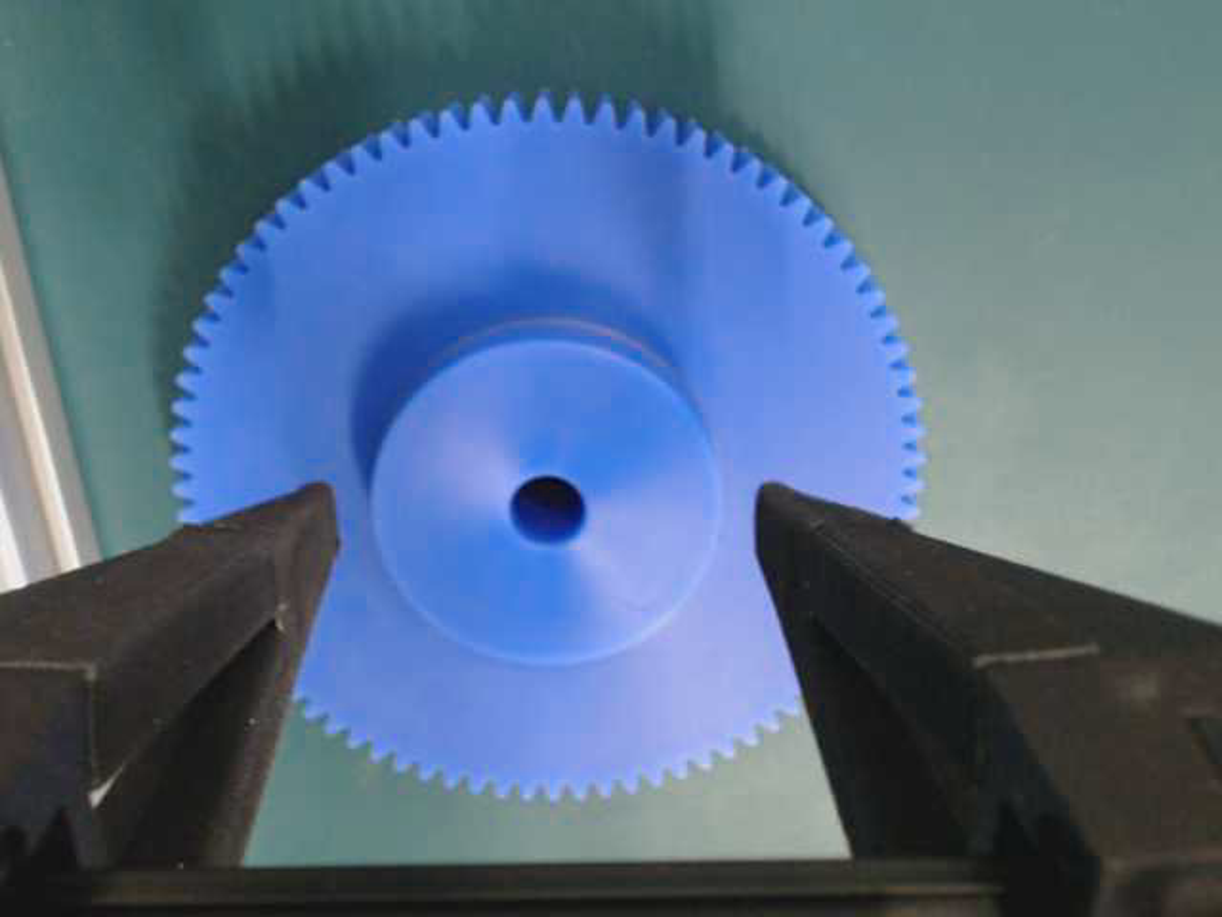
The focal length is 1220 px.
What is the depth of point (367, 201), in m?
0.201
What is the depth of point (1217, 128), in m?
0.211
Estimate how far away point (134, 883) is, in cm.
9.1
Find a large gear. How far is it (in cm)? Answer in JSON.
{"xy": [478, 289], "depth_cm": 20.5}
